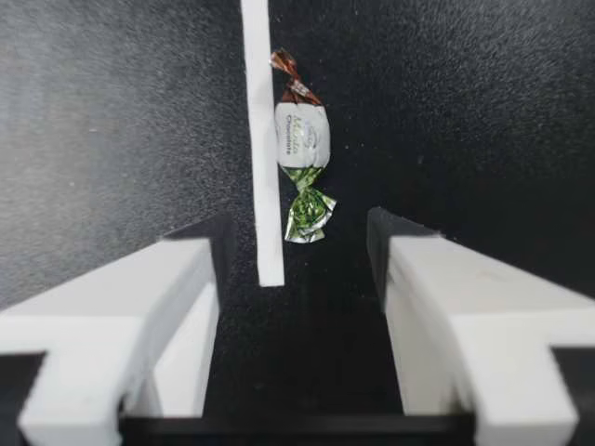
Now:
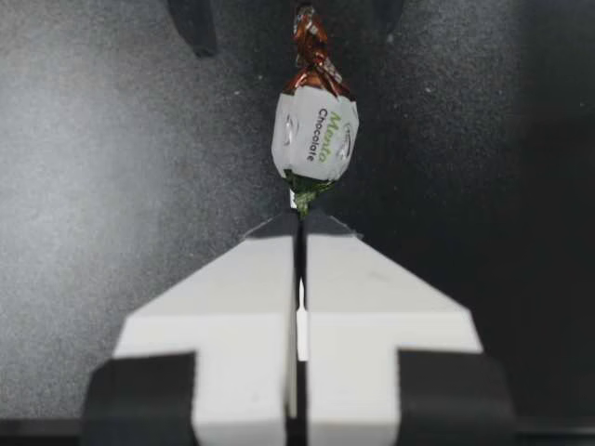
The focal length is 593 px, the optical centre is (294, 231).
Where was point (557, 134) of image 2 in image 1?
out of view
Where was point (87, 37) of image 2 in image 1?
out of view
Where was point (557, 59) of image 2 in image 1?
out of view
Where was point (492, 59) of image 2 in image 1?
out of view
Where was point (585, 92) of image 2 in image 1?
out of view
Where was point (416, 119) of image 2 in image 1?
out of view
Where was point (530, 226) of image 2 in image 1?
out of view
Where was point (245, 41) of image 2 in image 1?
out of view
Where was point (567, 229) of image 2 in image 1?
out of view
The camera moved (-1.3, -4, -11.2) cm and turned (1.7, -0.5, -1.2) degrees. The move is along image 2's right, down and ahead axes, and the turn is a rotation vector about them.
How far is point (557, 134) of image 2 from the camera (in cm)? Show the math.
Same point in image 1: out of view, so can't triangulate
Depth by eye ≈ 32.6 cm
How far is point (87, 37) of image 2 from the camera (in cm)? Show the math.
Same point in image 1: out of view, so can't triangulate
Depth by eye ≈ 34.0 cm
